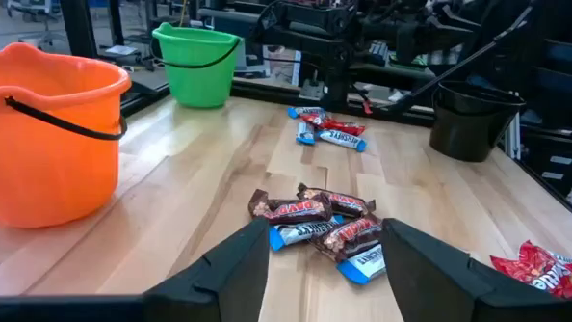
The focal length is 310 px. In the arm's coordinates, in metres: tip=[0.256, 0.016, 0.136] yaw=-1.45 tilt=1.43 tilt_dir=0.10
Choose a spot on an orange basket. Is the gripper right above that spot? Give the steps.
Orange basket: pixel (57, 125)
Where the gripper would land: below the image
Gap right in the image ≈ -0.187 m
Gap up in the image ≈ 0.130 m
Image right, in the arm's axes = (cos(yaw), sin(yaw)) = (cos(-1.45), sin(-1.45)) = (0.121, -0.993)
Image up, in the arm's axes = (-sin(yaw), cos(yaw)) = (0.993, 0.121)
Move = gap right × image right + gap up × image up = -0.187 × (0.121, -0.993) + 0.130 × (0.993, 0.121) = (0.106, 0.201) m
New position = tip + move = (0.256, 0.016) + (0.106, 0.201) = (0.362, 0.217) m
Length of the move = √(0.106² + 0.201²) = 0.227 m
Lined up (within 0.02 m)? 0.227 ≥ 0.02, so no
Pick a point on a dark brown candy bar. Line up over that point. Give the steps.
Dark brown candy bar: pixel (307, 210)
Where the gripper would land: below the image
Gap right in the image ≈ 0.015 m
Gap up in the image ≈ 0.200 m
Image right, in the arm's axes = (cos(yaw), sin(yaw)) = (cos(-1.45), sin(-1.45)) = (0.121, -0.993)
Image up, in the arm's axes = (-sin(yaw), cos(yaw)) = (0.993, 0.121)
Move = gap right × image right + gap up × image up = 0.015 × (0.121, -0.993) + 0.200 × (0.993, 0.121) = (0.200, 0.009) m
New position = tip + move = (0.256, 0.016) + (0.200, 0.009) = (0.456, 0.025) m
Length of the move = √(0.200² + 0.009²) = 0.200 m
Lined up to begin with (within 0.02 m)? 0.200 ≥ 0.02, so no
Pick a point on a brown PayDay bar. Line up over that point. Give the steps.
Brown PayDay bar: pixel (351, 237)
Where the gripper would land: below the image
Gap right in the image ≈ 0.058 m
Gap up in the image ≈ 0.158 m
Image right, in the arm's axes = (cos(yaw), sin(yaw)) = (cos(-1.45), sin(-1.45)) = (0.121, -0.993)
Image up, in the arm's axes = (-sin(yaw), cos(yaw)) = (0.993, 0.121)
Move = gap right × image right + gap up × image up = 0.058 × (0.121, -0.993) + 0.158 × (0.993, 0.121) = (0.164, -0.038) m
New position = tip + move = (0.256, 0.016) + (0.164, -0.038) = (0.420, -0.022) m
Length of the move = √(0.164² + (-0.038)²) = 0.168 m
Lined up to begin with (within 0.02 m)? 0.168 ≥ 0.02, so no
